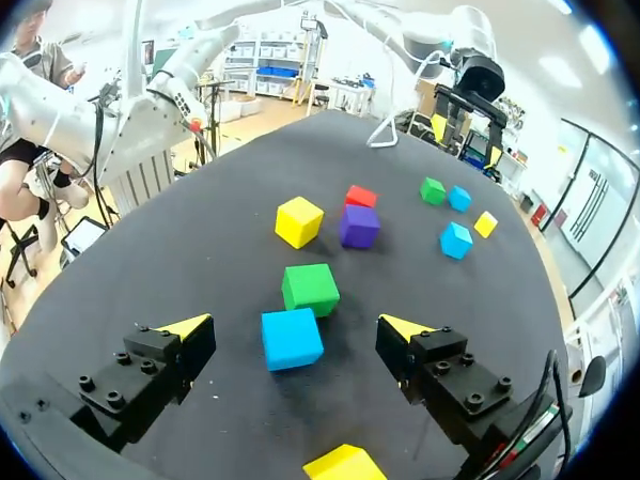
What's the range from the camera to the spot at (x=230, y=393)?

Approx. 107 mm.

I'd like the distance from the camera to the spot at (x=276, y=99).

Approx. 3823 mm.

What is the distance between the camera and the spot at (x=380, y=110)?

Approx. 3582 mm.

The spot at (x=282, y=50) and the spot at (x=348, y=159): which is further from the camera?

The spot at (x=282, y=50).

